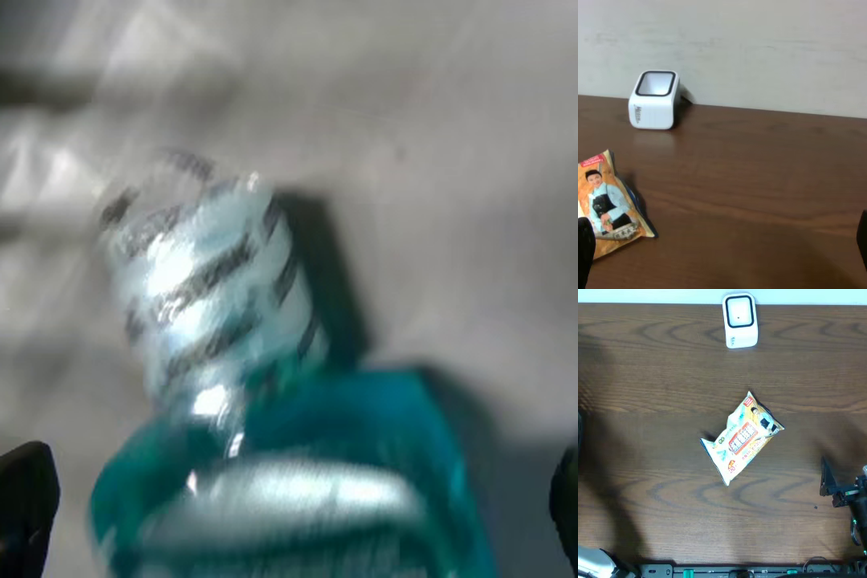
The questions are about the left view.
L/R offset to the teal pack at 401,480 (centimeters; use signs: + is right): 1.7
